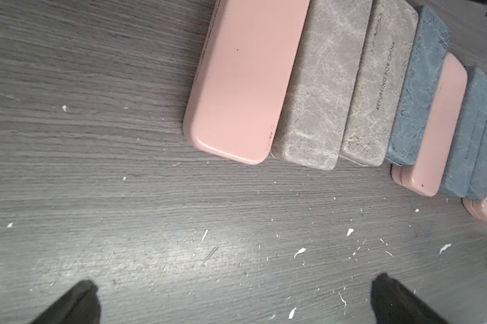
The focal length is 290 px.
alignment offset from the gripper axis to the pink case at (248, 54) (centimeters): right by 1.3 / up by 4.2
